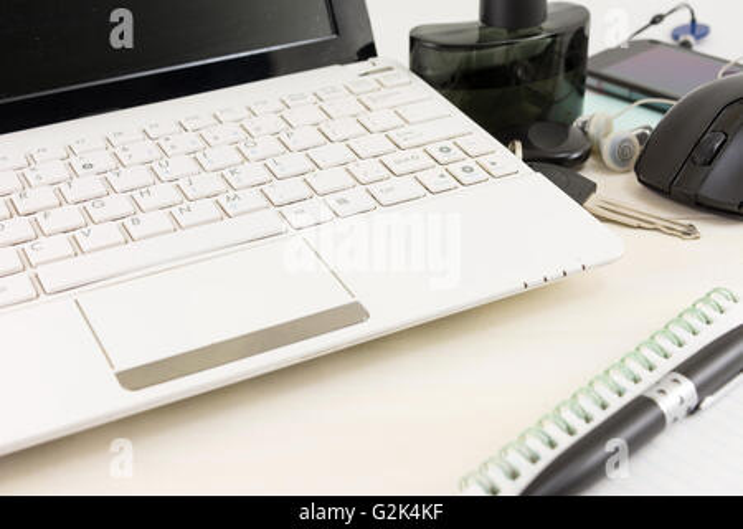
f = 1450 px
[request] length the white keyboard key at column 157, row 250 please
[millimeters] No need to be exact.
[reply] 89 millimeters
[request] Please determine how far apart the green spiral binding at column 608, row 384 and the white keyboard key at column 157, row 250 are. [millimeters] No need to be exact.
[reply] 170 millimeters
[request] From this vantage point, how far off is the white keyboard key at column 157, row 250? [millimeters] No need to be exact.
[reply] 530 millimeters
